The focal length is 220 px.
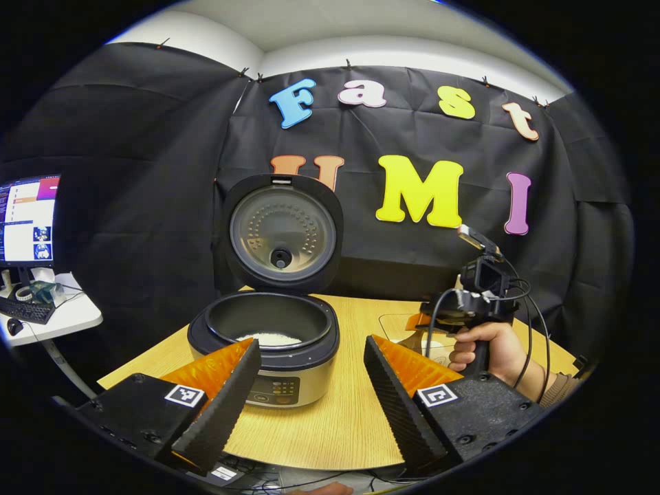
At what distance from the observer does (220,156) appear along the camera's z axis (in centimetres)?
86.2

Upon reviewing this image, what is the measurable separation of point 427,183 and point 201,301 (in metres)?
1.12

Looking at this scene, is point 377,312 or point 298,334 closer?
point 298,334

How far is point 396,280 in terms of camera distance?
2.654 ft

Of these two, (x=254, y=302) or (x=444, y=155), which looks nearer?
(x=254, y=302)

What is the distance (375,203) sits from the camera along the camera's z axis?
79.0cm

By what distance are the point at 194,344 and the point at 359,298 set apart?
0.71 m

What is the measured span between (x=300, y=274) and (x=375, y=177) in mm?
579

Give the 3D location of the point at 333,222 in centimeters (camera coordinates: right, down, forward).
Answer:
(0.5, -4.7, 35.8)

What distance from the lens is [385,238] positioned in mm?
789

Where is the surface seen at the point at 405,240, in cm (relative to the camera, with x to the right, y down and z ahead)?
(28.2, -3.0, 77.5)

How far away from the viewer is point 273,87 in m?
0.85

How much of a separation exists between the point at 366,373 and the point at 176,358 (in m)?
0.37

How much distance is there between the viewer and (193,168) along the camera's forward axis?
762 millimetres

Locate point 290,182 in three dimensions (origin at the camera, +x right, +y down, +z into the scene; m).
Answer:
(-0.061, -0.115, 0.323)

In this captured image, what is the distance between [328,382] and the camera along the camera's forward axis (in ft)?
0.82

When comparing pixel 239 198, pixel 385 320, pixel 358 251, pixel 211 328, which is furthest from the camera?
pixel 358 251

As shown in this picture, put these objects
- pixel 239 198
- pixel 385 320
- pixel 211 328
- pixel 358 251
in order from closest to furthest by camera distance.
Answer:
pixel 211 328, pixel 239 198, pixel 385 320, pixel 358 251

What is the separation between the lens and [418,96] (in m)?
0.68

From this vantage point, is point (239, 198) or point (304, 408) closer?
point (304, 408)

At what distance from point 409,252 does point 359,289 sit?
251 millimetres

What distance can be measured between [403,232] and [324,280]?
487 millimetres

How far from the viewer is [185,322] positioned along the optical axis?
79.2 centimetres
